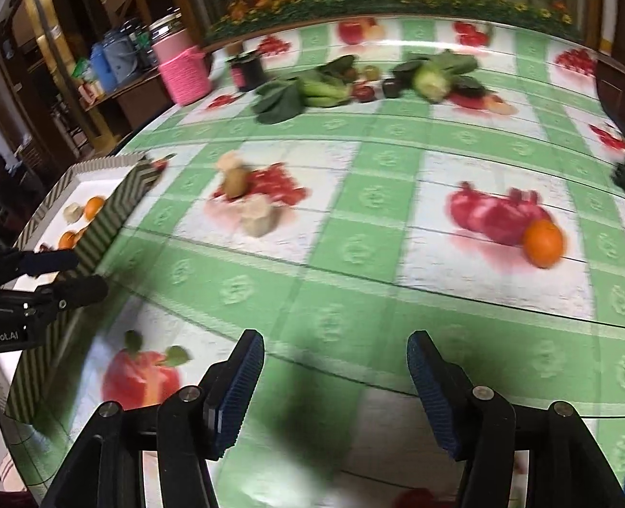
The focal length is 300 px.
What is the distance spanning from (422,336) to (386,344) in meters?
0.046

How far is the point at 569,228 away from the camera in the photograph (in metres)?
0.157

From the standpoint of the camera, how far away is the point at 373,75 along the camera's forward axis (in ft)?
1.146

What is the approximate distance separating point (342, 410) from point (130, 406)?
0.458 ft

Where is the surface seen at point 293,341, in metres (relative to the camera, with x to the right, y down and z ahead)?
(-0.011, 0.048, 0.159)

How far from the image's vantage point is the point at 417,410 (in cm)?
12.1

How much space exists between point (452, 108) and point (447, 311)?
0.250 metres

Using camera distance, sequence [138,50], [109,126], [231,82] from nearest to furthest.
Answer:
1. [231,82]
2. [138,50]
3. [109,126]

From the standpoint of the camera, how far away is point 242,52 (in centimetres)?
38.8

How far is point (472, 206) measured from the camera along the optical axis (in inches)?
7.43

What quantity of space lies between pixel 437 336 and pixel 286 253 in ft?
0.358

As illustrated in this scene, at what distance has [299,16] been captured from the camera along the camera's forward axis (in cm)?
95.9

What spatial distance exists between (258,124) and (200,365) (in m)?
0.280

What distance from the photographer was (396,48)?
397mm

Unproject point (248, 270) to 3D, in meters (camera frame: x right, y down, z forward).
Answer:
(-0.043, 0.011, 0.197)

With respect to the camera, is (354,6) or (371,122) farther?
(354,6)

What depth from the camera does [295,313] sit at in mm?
169

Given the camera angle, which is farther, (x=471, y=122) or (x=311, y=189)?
(x=471, y=122)

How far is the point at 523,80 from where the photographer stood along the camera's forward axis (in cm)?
31.0

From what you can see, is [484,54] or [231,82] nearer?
[484,54]

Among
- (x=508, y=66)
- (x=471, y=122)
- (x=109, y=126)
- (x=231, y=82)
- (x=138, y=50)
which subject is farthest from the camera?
(x=109, y=126)

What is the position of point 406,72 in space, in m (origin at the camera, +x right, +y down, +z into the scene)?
(0.109, -0.219, 0.293)
